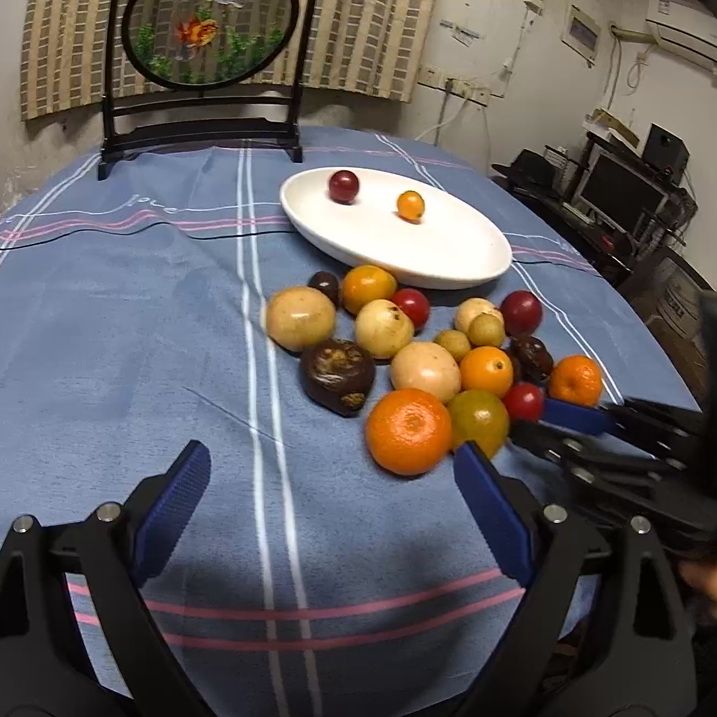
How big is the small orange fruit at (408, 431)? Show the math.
True size ≈ 4.4 cm
Opposite edges: (384, 468), (433, 395)
Size in the image = √((433 − 384)² + (468 − 395)²) = 88 px
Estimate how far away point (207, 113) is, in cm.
92.5
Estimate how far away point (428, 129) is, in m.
1.10
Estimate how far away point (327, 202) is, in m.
0.37
